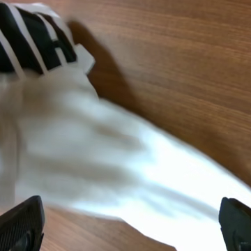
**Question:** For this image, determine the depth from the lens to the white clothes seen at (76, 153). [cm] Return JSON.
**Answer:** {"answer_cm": 30.3}

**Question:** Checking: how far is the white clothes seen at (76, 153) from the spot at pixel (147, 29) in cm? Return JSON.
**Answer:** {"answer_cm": 19.1}

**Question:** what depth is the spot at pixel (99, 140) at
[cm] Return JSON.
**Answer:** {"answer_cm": 30.1}

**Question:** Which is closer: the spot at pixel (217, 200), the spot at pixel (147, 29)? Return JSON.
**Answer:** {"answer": "spot at pixel (217, 200)"}

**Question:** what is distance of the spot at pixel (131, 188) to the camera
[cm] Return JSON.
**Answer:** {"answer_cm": 29.1}

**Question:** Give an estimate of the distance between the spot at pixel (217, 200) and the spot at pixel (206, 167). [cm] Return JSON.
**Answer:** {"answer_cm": 4.0}

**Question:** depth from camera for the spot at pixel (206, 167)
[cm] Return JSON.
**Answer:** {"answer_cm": 26.3}

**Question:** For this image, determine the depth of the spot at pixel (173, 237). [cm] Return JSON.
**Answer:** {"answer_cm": 27.7}

